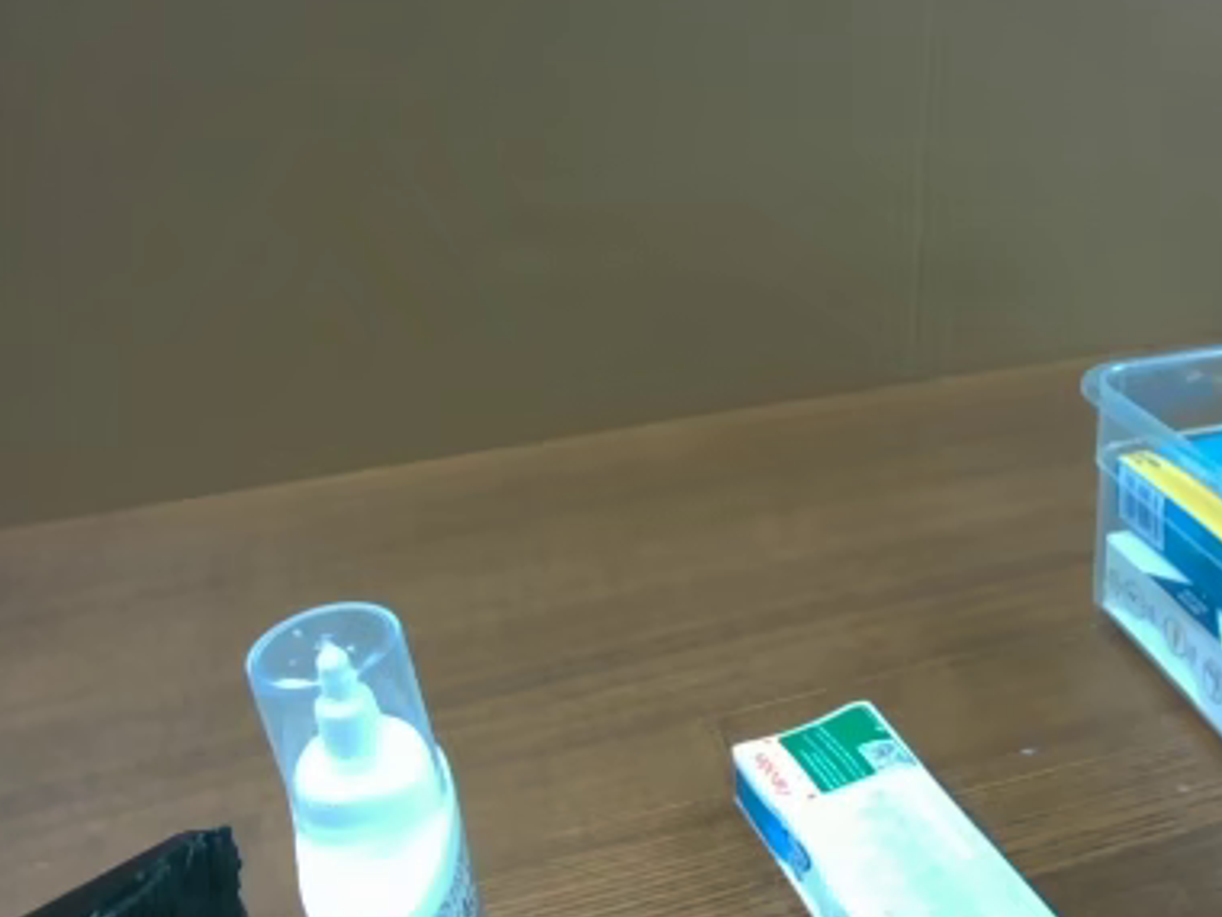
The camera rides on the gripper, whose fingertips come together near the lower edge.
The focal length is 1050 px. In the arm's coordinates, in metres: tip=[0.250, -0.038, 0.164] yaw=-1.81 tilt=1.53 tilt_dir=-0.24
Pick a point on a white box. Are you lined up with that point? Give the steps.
White box: at (918, 896)
Where the gripper would land if it went straight down: below the picture
Offset right in the picture ≈ 0.026 m
Offset up in the picture ≈ 0.128 m
Picture right, in the arm's axes = (cos(yaw), sin(yaw)) = (cos(-1.81), sin(-1.81)) = (-0.237, -0.972)
Picture up, in the arm's axes = (-sin(yaw), cos(yaw)) = (0.972, -0.237)
Move = offset right · picture right + offset up · picture up = 0.026 · (-0.237, -0.972) + 0.128 · (0.972, -0.237) = (0.118, -0.056) m
Goal = tip + move = (0.250, -0.038) + (0.118, -0.056) = (0.368, -0.094) m
Distance to move = √(0.118² + (-0.056)²) = 0.131 m
Lined up (within 0.02 m)? 0.131 ≥ 0.02, so no
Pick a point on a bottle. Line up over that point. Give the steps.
Bottle: at (381, 867)
Where the gripper would land if it went straight down: below the picture
Offset right in the picture ≈ -0.079 m
Offset up in the picture ≈ 0.074 m
Picture right, in the arm's axes = (cos(yaw), sin(yaw)) = (cos(-1.81), sin(-1.81)) = (-0.237, -0.972)
Picture up, in the arm's axes = (-sin(yaw), cos(yaw)) = (0.972, -0.237)
Move = offset right · picture right + offset up · picture up = -0.079 · (-0.237, -0.972) + 0.074 · (0.972, -0.237) = (0.091, 0.059) m
Goal = tip + move = (0.250, -0.038) + (0.091, 0.059) = (0.341, 0.021) m
Distance to move = √(0.091² + 0.059²) = 0.108 m
Lined up already (within 0.02 m)? 0.108 ≥ 0.02, so no
